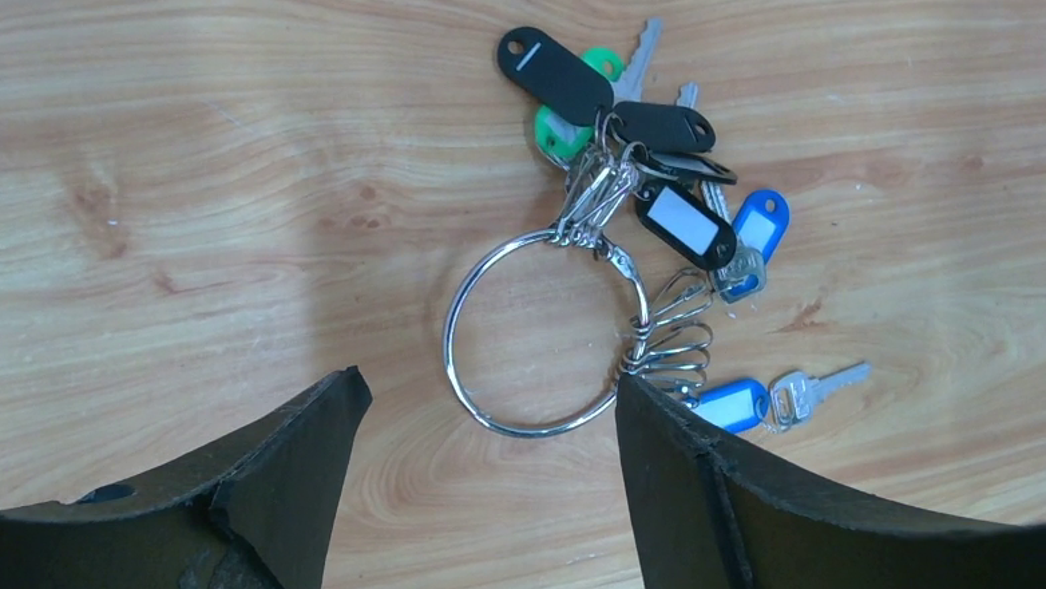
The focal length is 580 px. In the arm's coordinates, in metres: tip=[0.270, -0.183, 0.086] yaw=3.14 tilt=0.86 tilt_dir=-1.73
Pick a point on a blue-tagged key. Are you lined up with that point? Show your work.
Blue-tagged key: pixel (730, 404)
Spot straight below the gripper: (449, 353)
Error right in the picture ≈ 0.121 m
Error up in the picture ≈ -0.024 m
Picture right, in the arm's axes = (cos(yaw), sin(yaw)) = (cos(3.14), sin(3.14)) = (-1.000, 0.002)
Picture up, in the arm's axes = (-sin(yaw), cos(yaw)) = (-0.002, -1.000)
Move = error right * picture right + error up * picture up = 0.121 * (-1.000, 0.002) + (-0.024) * (-0.002, -1.000) = (-0.121, 0.024) m
Goal = tip + move = (0.270, -0.183) + (-0.121, 0.024) = (0.149, -0.159) m
Distance to move = sqrt((-0.121)^2 + 0.024^2) = 0.123 m
Lined up (within 0.02 m)? 0.123 >= 0.02, so no
